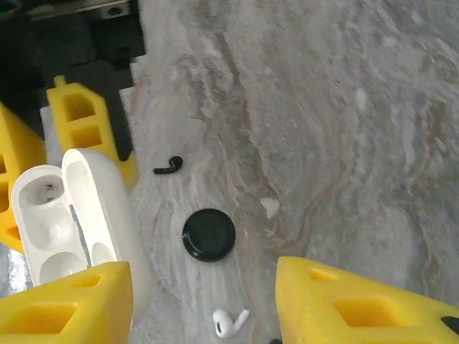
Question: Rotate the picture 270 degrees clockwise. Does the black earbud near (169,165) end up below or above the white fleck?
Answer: Below

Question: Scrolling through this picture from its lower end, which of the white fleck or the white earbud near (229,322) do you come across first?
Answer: The white earbud

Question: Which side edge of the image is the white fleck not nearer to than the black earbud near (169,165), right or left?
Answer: Left

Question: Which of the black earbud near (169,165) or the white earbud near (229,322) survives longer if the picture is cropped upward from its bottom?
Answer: The black earbud

